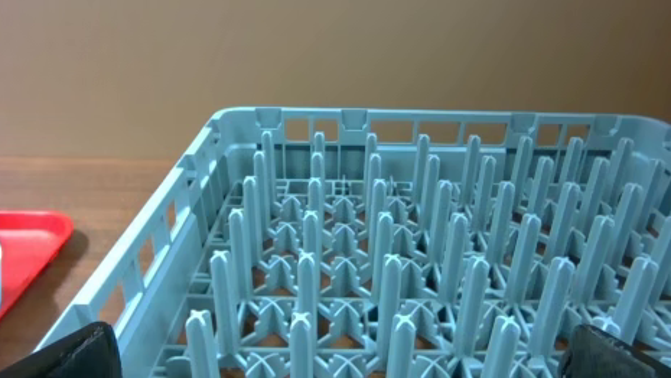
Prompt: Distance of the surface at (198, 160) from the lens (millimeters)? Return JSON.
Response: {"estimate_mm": 406}

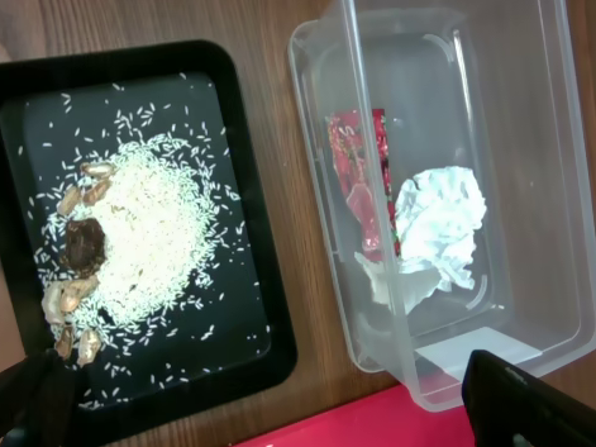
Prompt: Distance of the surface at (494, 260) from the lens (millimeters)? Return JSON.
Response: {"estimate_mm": 435}

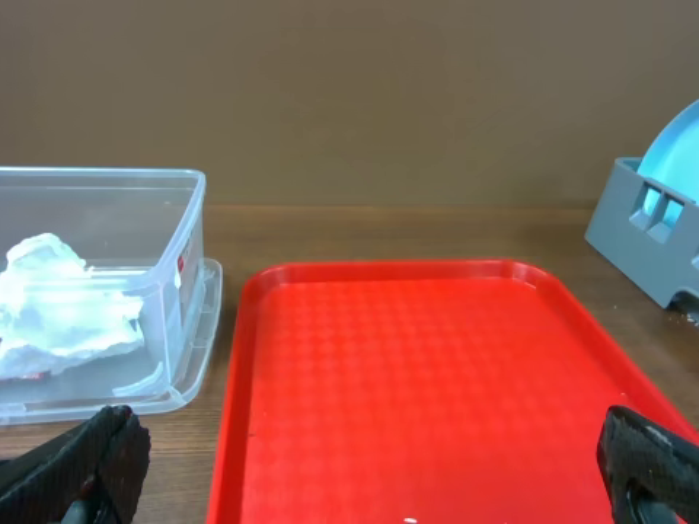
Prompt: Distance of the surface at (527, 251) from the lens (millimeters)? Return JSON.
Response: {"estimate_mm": 531}

